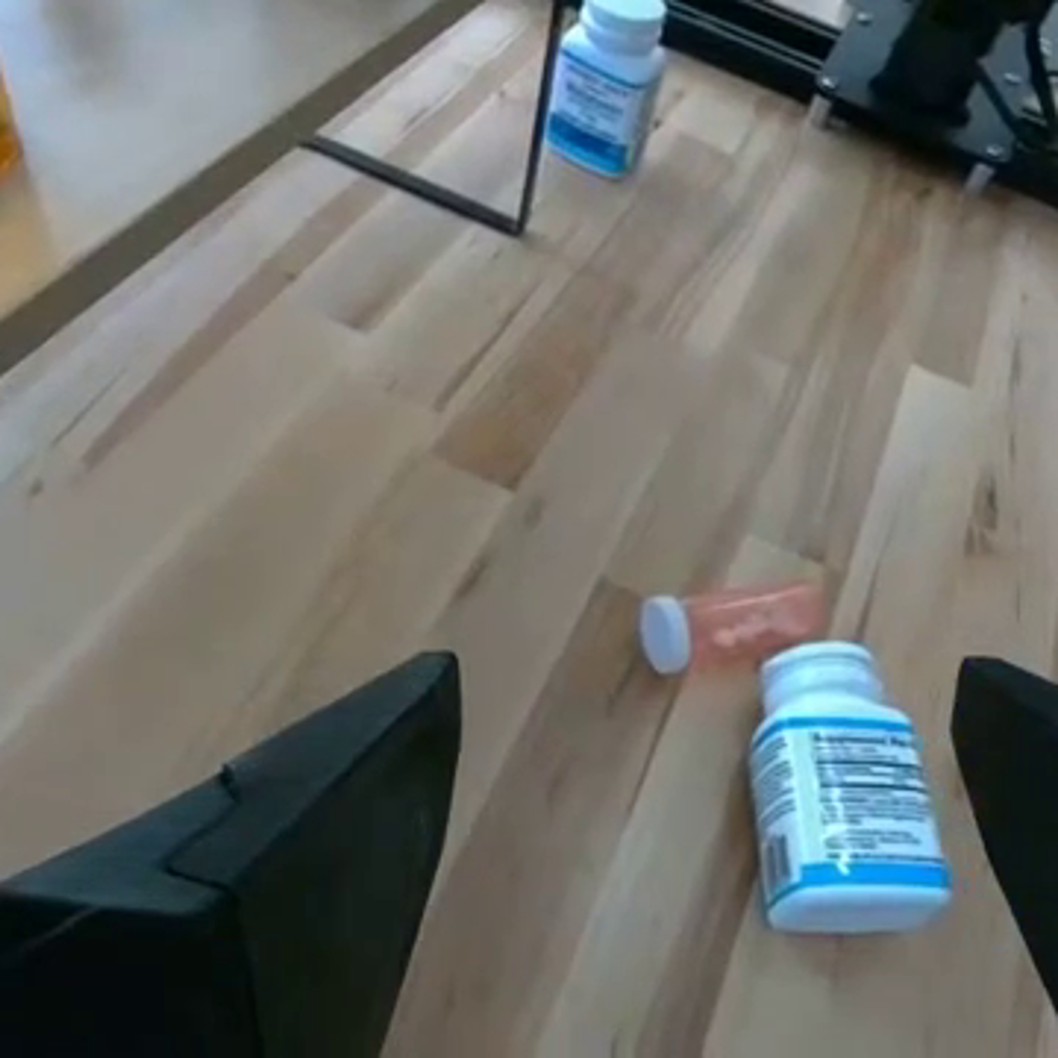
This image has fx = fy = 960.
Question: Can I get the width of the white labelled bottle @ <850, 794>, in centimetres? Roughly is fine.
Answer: I'd say 5 centimetres.

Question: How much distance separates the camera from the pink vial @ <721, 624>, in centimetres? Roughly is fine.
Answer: It's roughly 34 centimetres from the lens.

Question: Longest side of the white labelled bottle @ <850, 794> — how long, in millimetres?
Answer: It comes to about 88 millimetres.

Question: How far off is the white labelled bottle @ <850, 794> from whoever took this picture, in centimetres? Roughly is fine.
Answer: Approximately 28 centimetres.

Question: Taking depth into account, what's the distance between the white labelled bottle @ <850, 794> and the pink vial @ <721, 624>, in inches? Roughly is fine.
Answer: roughly 3 inches

